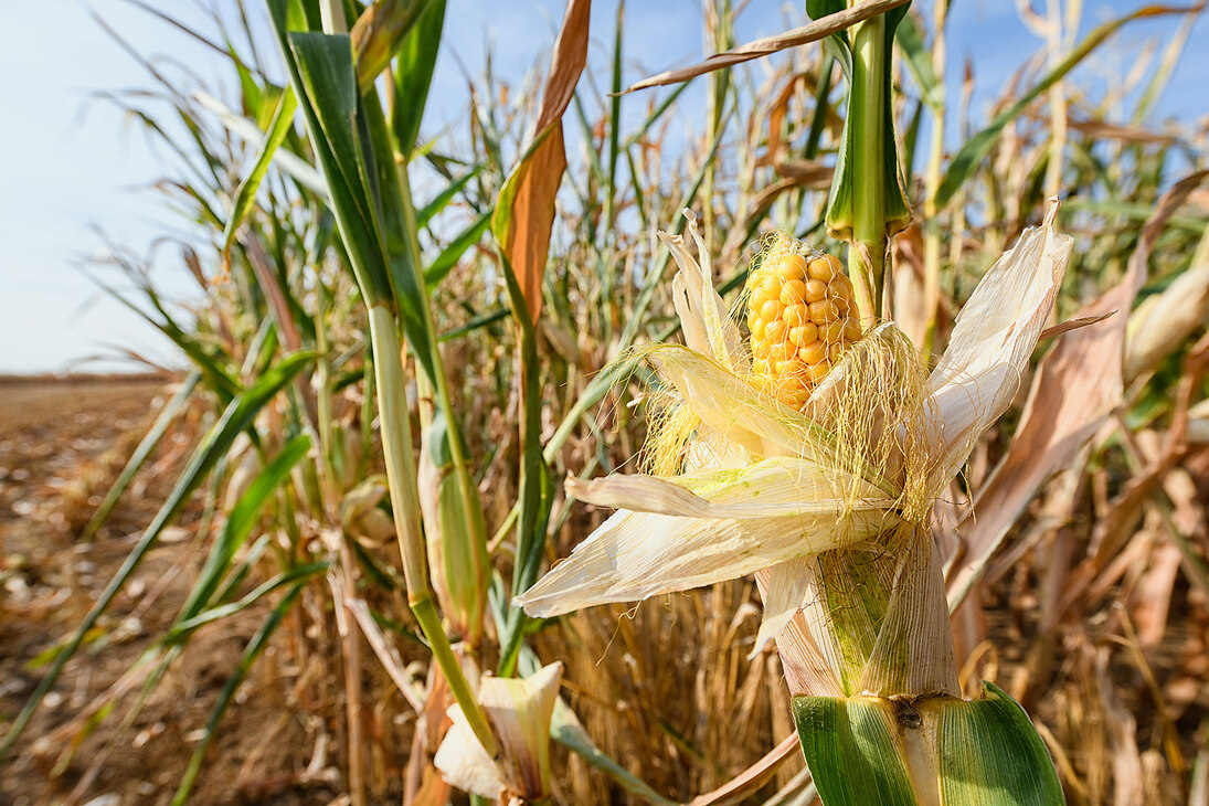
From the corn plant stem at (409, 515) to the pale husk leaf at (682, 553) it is 18.7 cm.
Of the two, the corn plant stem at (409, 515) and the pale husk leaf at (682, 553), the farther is the corn plant stem.
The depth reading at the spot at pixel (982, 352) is 36.4 cm.
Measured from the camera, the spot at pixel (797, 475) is 33.4 cm away.
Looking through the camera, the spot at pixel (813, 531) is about 33.9 cm away.
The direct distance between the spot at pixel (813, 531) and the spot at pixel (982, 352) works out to 12.0 cm.
